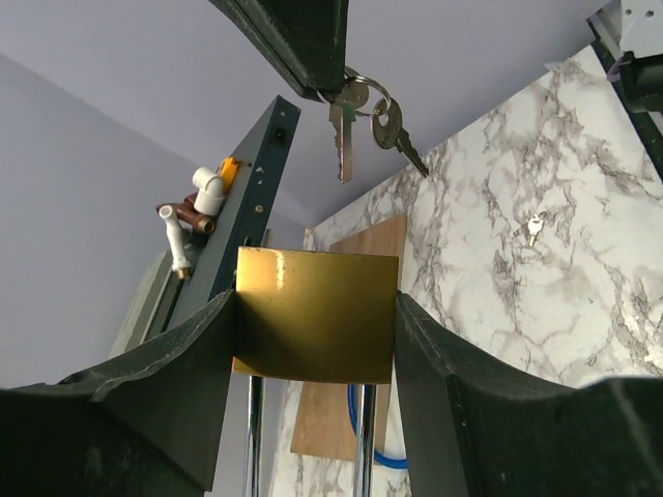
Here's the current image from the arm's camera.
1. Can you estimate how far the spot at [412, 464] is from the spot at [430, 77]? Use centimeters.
Just about 75.1 cm.
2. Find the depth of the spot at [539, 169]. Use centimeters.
59.9 cm or so.
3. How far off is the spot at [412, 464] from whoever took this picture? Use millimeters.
Looks like 108 mm.
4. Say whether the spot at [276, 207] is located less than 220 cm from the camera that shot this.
Yes
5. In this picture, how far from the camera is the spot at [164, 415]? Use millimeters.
That's 77 mm.
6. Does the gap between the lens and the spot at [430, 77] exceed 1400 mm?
No
